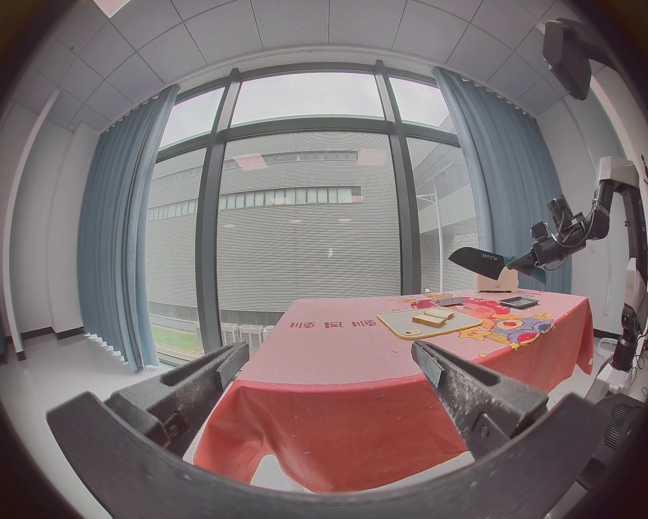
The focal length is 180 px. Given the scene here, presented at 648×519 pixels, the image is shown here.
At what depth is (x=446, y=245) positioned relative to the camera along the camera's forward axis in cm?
116.5

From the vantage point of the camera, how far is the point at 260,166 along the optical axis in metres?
1.18

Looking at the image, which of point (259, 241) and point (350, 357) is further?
point (259, 241)

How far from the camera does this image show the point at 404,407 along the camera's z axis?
0.642 feet

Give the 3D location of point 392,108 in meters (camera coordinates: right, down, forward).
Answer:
(0.536, -1.172, 1.075)

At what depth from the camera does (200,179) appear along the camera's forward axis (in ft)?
3.70

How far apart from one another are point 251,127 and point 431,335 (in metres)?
1.64

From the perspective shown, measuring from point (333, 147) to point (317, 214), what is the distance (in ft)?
1.77

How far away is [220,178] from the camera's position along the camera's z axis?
1185 millimetres

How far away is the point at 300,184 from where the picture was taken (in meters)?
1.19

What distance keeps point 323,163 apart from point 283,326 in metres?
1.14

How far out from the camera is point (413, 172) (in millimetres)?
1166

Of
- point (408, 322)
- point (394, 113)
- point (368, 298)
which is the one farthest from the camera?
point (394, 113)

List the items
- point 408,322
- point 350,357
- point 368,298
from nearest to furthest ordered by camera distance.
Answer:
1. point 350,357
2. point 408,322
3. point 368,298

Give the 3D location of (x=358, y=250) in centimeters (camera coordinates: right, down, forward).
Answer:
(23.7, -5.1, 119.1)

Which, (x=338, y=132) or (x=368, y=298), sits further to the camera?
(x=338, y=132)

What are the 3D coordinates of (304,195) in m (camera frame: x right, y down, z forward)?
(-0.133, -0.436, 1.187)

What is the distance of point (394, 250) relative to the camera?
3.914 feet

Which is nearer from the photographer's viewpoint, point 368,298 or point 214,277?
point 368,298

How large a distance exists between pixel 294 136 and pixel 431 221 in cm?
121.4

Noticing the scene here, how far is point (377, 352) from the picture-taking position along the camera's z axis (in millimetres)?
298

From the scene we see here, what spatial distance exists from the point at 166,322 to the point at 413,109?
2.83m

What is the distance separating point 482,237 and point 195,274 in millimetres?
1997
